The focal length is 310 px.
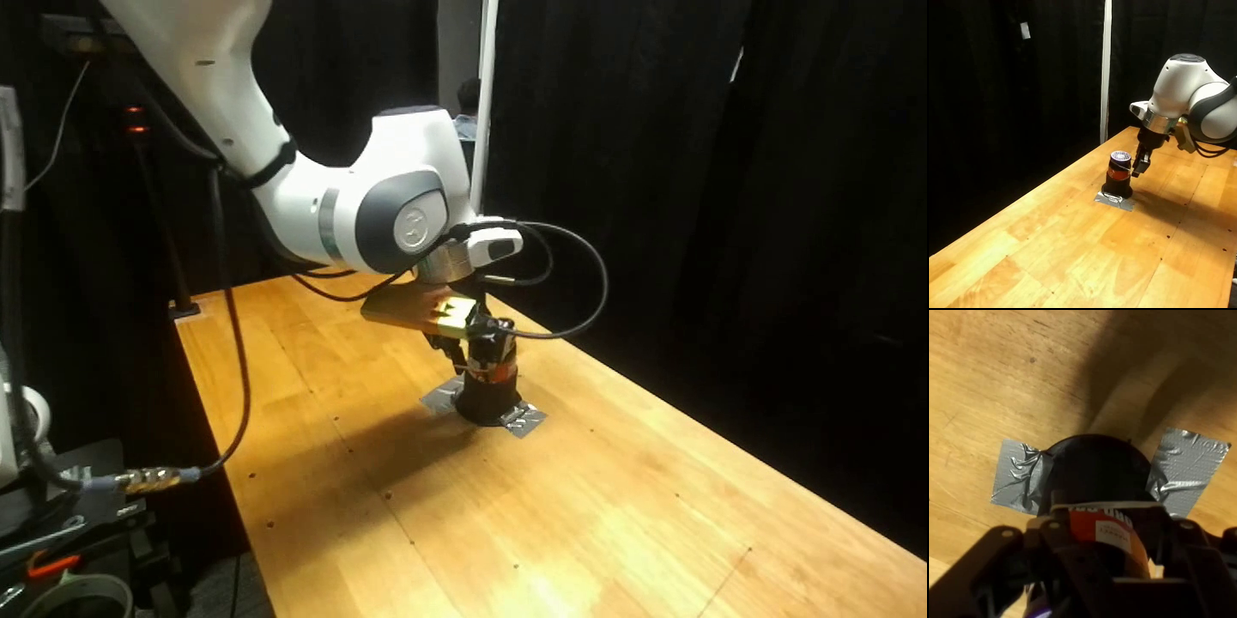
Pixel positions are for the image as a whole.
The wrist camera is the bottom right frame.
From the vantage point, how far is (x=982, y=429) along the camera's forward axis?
9.54 inches

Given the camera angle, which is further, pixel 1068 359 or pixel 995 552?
pixel 1068 359

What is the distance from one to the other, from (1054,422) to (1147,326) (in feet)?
0.291

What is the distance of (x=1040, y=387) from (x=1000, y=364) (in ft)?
0.103

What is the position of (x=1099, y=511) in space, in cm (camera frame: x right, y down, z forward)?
(0.8, 2.3, 15.5)

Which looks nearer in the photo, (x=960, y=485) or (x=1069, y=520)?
(x=1069, y=520)

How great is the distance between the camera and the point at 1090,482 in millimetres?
198

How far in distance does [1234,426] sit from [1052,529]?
0.560 ft

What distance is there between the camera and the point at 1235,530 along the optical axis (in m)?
0.128

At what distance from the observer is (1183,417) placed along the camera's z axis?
0.232 m

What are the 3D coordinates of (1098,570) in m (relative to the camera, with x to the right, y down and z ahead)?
(0.004, 0.031, 0.092)

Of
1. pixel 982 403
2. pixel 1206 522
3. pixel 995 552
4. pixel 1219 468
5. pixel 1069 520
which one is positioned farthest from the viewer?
pixel 1206 522

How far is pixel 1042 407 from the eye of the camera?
0.759 ft

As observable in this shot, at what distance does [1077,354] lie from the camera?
211 mm

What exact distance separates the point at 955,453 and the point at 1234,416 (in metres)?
0.213

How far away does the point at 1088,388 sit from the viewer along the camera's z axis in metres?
0.223

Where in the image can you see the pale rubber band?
(1106, 505)

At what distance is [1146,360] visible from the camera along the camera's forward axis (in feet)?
0.698
